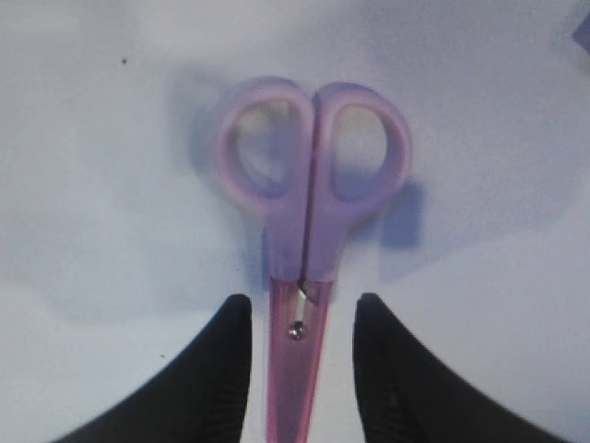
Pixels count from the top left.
Along the approach direction, how far is the pink scissors seen at (308,219) past the fingertips? Answer: about 1.7 centimeters
Aligning with the pink scissors seen at (308,219). Lateral correction? Vertical correction? Answer: right: 0.1 centimeters, then up: 2.4 centimeters
